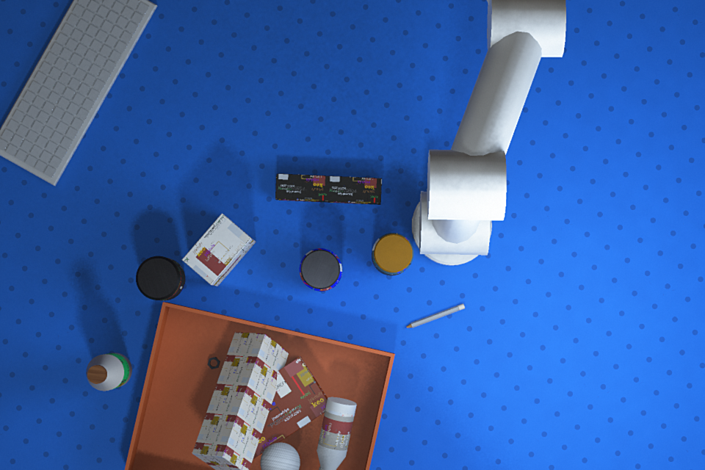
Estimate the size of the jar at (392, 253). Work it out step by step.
Real size ≈ 7.0 cm
Opposite edges: (377, 269), (407, 239)
Size in pixels = √((407 − 377)² + (269 − 239)²) = 42 px
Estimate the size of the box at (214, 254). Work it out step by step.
Real size ≈ 10.0 cm
Opposite edges: (199, 273), (238, 227)
Size in pixels = √((238 − 199)² + (273 − 227)²) = 60 px
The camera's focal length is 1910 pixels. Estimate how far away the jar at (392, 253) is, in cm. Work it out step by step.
Depth = focal length × real size / size in pixels = 1910 × 7.0 / 42 = 318.3 cm
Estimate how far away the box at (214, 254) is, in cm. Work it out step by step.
Depth = focal length × real size / size in pixels = 1910 × 10.0 / 60 = 318.3 cm
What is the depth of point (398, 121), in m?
3.296
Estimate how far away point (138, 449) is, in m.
3.271
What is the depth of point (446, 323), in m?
3.282
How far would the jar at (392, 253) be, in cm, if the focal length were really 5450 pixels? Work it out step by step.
Depth = focal length × real size / size in pixels = 5450 × 7.0 / 42 = 908.3 cm
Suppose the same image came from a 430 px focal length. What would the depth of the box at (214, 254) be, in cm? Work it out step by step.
Depth = focal length × real size / size in pixels = 430 × 10.0 / 60 = 71.7 cm
